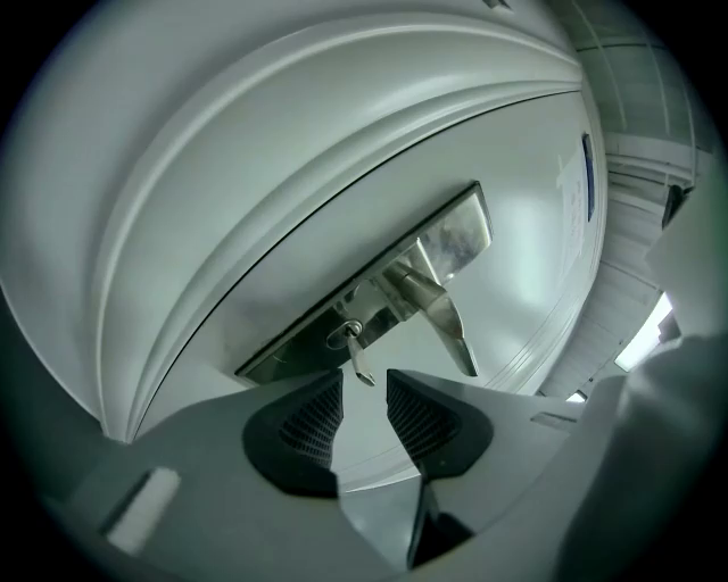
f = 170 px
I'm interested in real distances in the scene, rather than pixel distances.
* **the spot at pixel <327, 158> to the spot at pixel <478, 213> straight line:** 14.4 centimeters
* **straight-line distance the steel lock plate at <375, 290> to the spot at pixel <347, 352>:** 6.6 centimeters
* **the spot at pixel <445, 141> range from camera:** 11.2 centimeters
